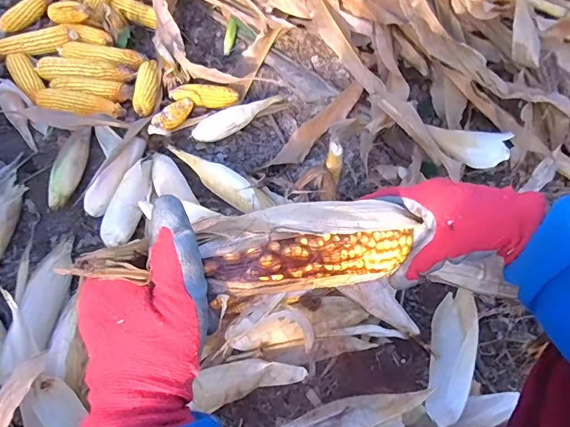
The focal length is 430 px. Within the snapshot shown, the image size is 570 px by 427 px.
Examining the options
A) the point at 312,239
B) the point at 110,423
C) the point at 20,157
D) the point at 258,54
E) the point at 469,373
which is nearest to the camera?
the point at 110,423

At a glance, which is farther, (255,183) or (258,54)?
(258,54)

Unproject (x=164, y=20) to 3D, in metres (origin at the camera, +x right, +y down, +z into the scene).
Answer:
(-0.310, -0.496, 1.120)

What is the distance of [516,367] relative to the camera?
752 mm

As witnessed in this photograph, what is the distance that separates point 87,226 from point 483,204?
2.669 ft

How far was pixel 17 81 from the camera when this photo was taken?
1129 millimetres

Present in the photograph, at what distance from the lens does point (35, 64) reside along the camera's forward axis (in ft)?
3.769

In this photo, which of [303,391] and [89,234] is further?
[89,234]

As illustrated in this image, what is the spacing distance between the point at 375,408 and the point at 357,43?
0.847 m

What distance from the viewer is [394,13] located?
983 millimetres

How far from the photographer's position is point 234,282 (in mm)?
265

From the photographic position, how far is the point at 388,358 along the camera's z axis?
78.1 cm

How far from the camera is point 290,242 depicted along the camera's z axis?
0.955 ft

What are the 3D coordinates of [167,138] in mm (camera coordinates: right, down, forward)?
(-281, -179, 1040)

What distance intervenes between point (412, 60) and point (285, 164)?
0.391 m

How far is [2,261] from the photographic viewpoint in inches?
34.64

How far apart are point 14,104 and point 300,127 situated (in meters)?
0.696

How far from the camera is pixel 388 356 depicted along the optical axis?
2.566 ft

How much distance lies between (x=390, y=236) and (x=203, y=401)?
0.492 metres

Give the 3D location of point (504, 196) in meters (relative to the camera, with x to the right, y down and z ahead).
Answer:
(0.182, -0.014, 0.360)

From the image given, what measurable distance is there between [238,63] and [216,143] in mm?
250

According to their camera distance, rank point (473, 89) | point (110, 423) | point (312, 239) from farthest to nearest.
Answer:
point (473, 89), point (312, 239), point (110, 423)
